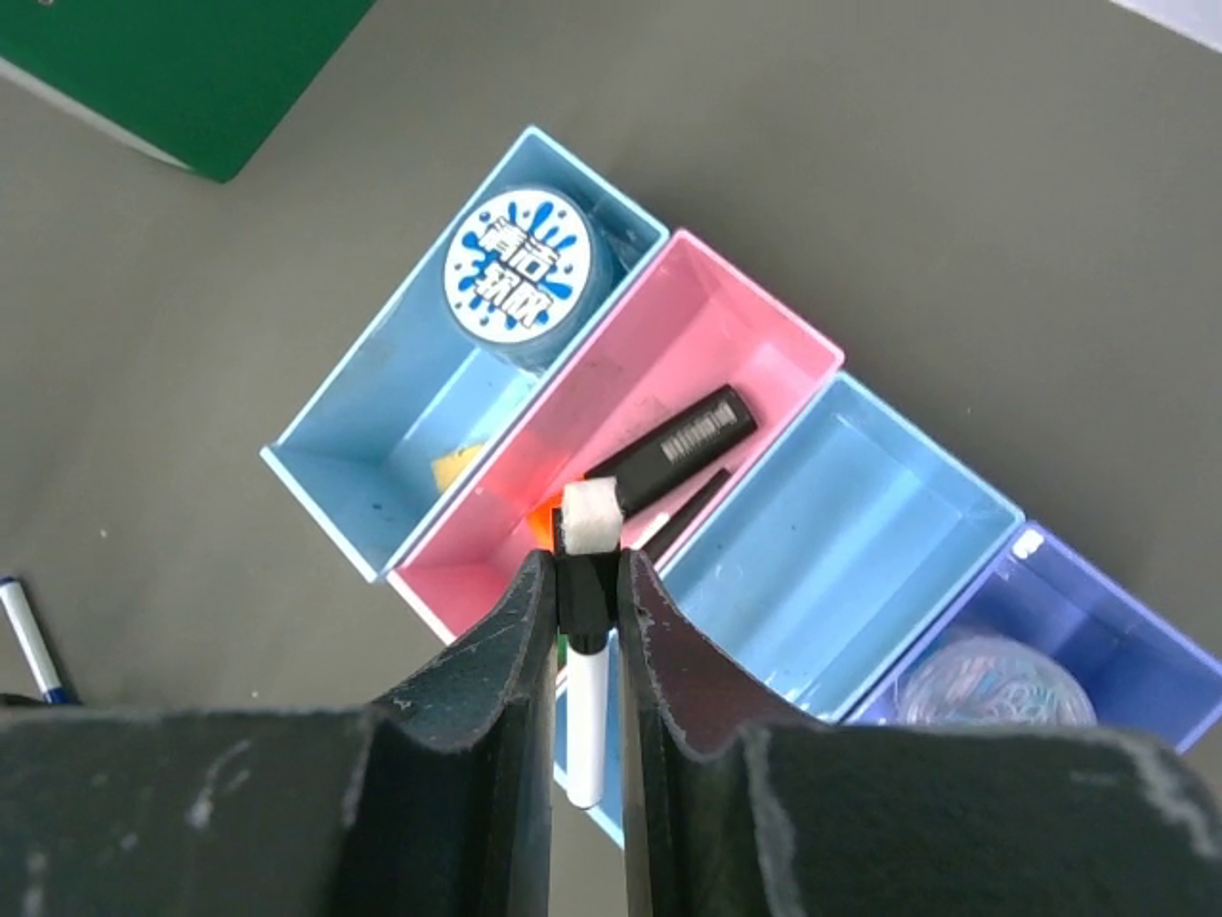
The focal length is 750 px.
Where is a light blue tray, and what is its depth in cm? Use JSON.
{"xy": [413, 396], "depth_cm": 34.2}
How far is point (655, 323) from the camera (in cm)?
30.2
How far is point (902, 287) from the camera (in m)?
0.31
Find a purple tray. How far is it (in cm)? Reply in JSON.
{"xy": [1152, 682], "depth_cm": 24.2}
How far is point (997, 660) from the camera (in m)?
0.25
